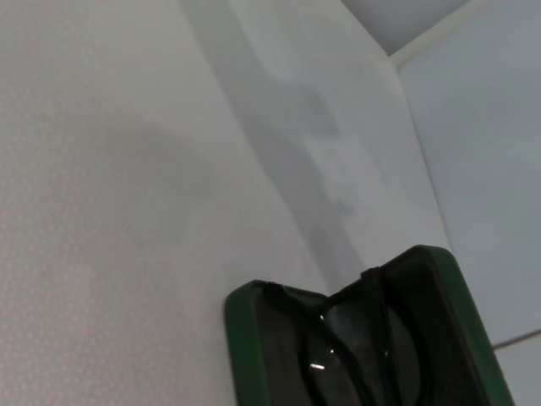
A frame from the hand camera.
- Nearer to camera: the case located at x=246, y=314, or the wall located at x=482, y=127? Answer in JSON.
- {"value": "case"}
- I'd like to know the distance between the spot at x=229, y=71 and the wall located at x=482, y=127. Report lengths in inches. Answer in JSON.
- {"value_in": 11.8}
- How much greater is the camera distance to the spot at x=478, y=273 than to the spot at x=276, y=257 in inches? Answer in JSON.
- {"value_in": 7.5}
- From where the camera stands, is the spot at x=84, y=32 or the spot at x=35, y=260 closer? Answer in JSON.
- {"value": "spot at x=35, y=260"}
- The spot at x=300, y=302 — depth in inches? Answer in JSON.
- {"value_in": 8.8}
